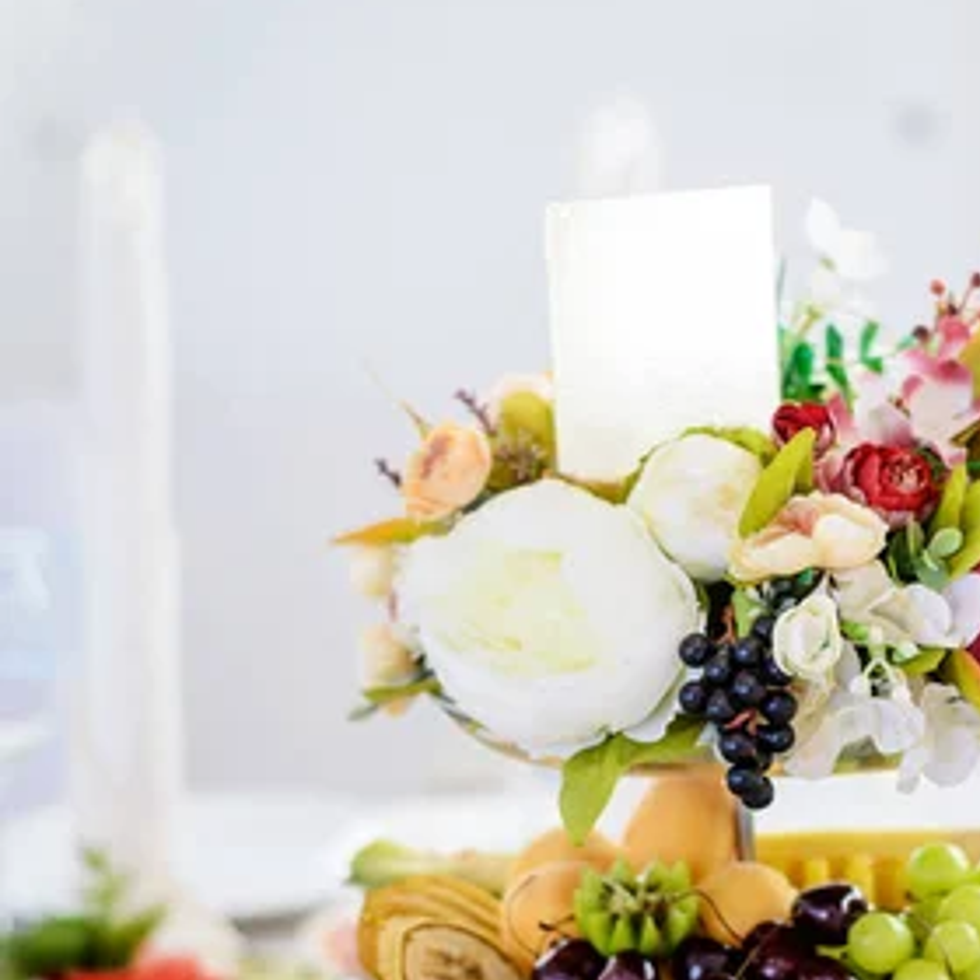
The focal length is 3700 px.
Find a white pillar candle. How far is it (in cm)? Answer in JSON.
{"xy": [127, 516], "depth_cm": 200.1}
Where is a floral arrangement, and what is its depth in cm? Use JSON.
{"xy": [789, 561], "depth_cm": 133.0}
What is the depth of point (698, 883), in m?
1.479
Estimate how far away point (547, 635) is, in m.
1.365
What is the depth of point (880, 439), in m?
1.389
